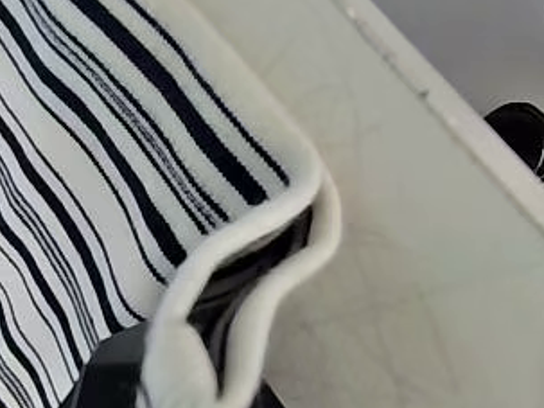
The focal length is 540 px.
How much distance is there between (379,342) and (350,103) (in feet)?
0.130

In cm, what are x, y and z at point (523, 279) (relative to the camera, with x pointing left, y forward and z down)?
(-3.6, 8.4, 1.1)

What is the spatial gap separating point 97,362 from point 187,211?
0.032 m

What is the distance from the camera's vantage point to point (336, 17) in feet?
0.332

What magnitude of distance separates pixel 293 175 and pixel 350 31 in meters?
0.029

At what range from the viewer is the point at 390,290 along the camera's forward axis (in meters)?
0.090

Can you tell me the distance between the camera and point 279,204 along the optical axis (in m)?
0.082

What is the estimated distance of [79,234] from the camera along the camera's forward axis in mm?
106

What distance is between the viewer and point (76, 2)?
0.342 feet

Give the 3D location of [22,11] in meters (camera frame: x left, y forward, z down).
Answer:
(0.051, 0.113, -0.039)

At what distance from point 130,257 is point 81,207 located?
0.71 inches

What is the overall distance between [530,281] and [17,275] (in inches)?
3.98

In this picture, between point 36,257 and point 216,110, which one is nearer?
point 216,110

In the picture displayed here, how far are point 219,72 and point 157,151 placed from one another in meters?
0.016

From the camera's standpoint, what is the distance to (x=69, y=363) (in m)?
0.107

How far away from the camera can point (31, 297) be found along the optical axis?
114 millimetres

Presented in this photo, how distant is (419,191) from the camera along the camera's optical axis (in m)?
0.090

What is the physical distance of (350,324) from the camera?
0.093 metres

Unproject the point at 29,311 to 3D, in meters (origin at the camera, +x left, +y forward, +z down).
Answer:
(0.054, 0.114, 0.023)
